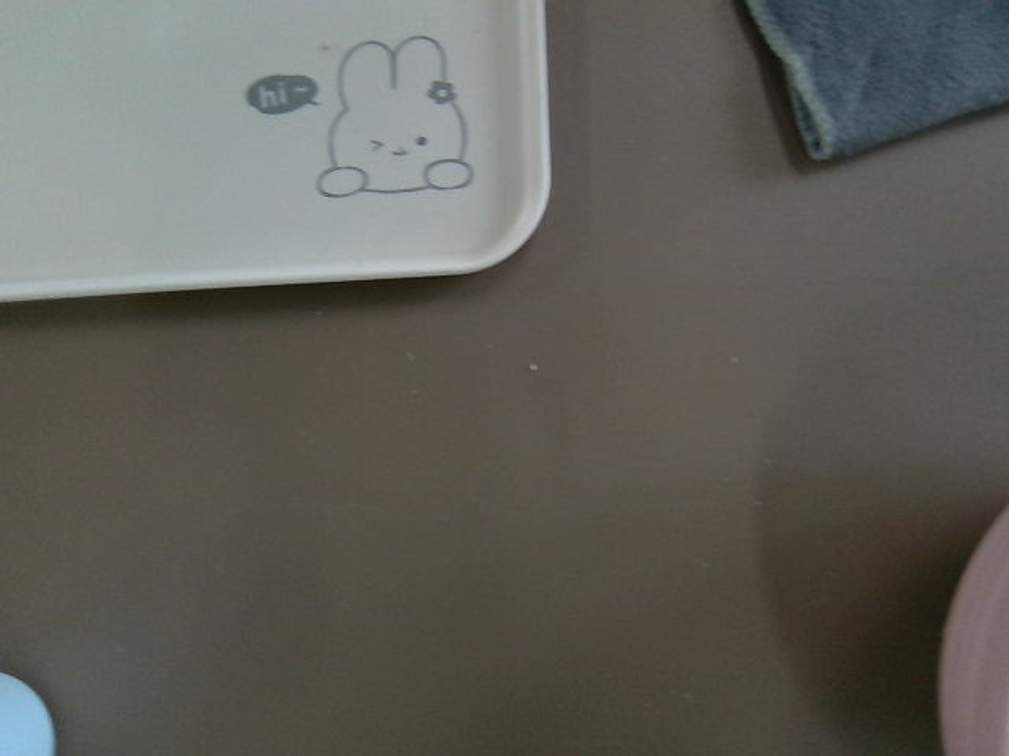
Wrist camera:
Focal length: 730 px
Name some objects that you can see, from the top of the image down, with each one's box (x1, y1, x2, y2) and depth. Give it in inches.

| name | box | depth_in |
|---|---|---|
| blue-gray cloth | [746, 0, 1009, 159] | 10.5 |
| white rectangular tray | [0, 0, 549, 301] | 11.4 |

